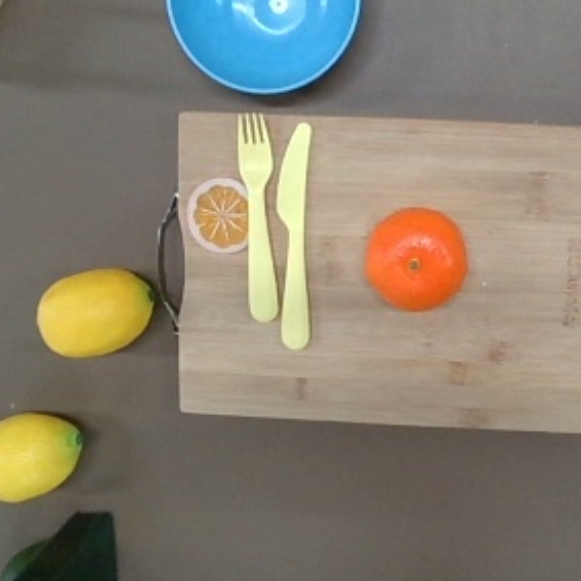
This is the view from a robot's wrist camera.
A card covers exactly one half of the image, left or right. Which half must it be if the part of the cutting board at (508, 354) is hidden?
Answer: Right
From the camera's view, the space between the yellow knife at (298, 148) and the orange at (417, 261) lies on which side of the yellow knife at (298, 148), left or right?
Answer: Right
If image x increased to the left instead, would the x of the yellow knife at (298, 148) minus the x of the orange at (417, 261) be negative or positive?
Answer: Positive
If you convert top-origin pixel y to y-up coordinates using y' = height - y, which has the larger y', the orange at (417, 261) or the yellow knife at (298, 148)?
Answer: The yellow knife
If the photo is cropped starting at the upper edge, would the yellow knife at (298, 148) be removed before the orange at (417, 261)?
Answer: Yes
